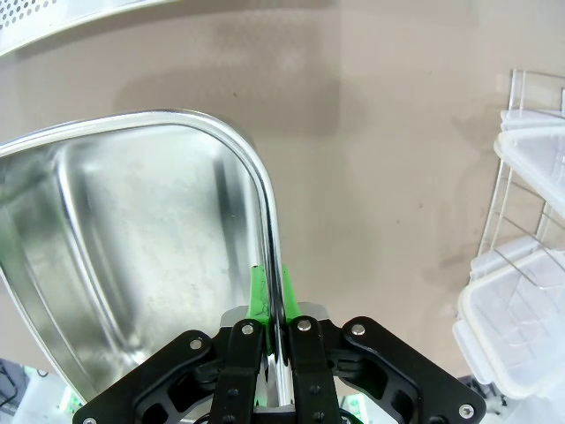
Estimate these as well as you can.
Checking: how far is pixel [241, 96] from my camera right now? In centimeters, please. ~24.6 centimeters.
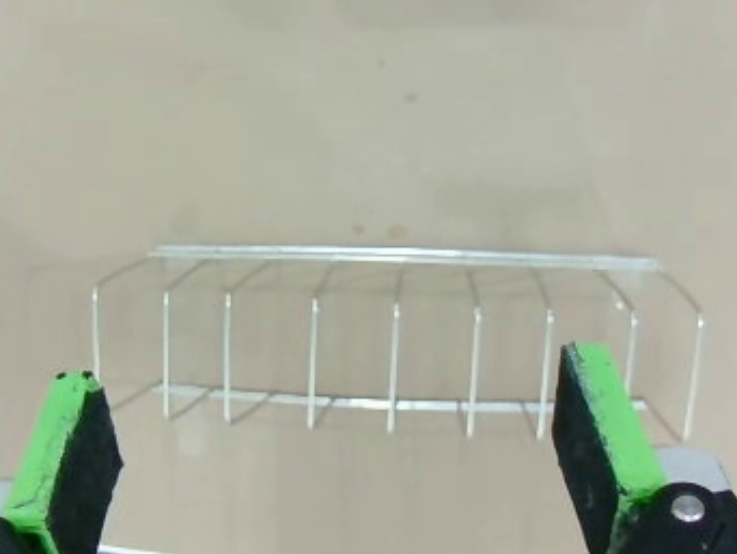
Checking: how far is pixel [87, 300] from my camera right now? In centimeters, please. ~47.9 centimeters.
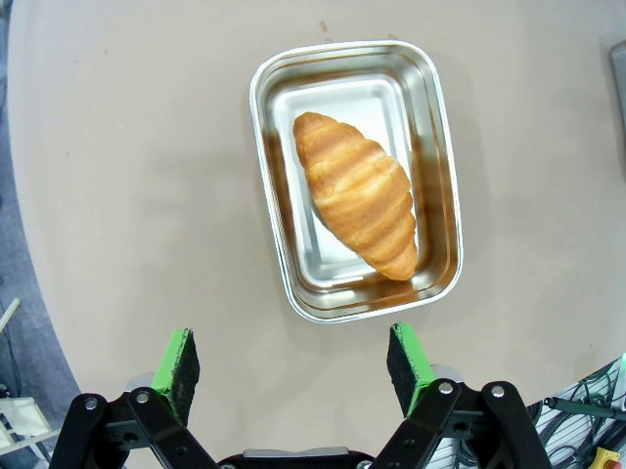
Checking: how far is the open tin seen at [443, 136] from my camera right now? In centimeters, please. ~24.5 centimeters.
